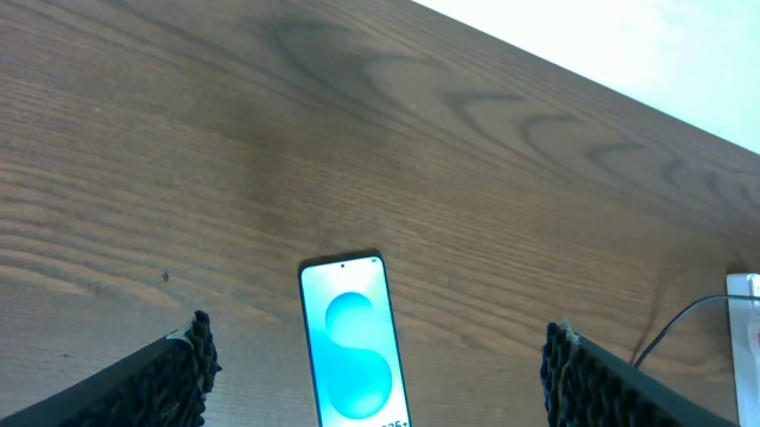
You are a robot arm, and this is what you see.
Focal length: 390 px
The horizontal and vertical correction to target the phone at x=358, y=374 is 1 inch to the left and 7 inches down.
